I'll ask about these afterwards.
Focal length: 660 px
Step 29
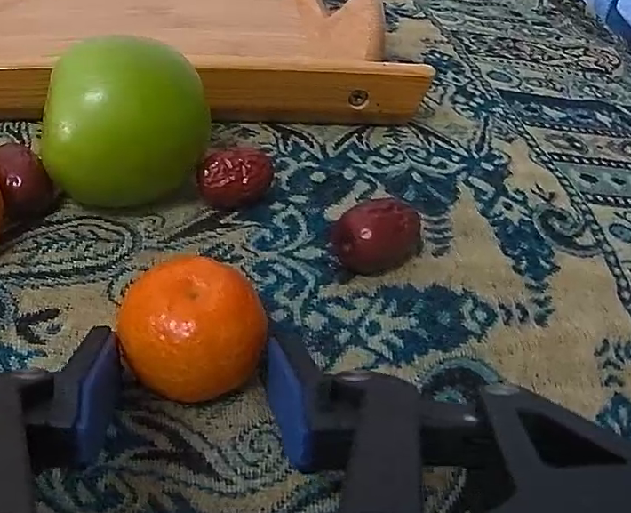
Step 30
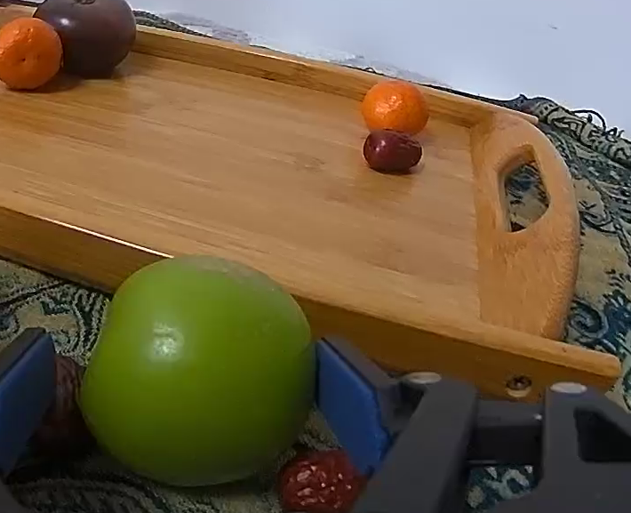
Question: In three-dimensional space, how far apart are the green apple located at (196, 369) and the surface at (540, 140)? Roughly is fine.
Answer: That's roughly 0.26 meters.

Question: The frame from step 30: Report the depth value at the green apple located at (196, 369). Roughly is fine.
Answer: The green apple located at (196, 369) sits about 0.12 meters away.

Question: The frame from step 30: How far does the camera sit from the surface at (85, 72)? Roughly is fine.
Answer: Roughly 0.36 meters.

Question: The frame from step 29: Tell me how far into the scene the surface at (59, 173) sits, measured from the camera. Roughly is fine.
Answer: It's 0.20 meters away.

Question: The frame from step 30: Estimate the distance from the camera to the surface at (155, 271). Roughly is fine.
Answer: Approximately 0.14 meters.

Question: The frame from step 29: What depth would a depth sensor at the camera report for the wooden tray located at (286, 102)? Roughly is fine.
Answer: Maybe 0.26 meters.

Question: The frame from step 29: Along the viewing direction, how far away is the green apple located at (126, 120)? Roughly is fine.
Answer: It's about 0.19 meters away.

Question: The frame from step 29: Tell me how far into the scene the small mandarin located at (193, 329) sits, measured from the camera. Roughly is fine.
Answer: Its depth is about 0.15 meters.

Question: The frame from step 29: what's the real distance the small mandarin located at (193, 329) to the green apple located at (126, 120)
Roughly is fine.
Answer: Around 0.08 meters, point to point.

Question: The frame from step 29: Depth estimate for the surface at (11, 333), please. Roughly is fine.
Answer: I'd estimate 0.17 meters.

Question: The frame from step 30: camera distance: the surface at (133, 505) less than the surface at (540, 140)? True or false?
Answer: True.

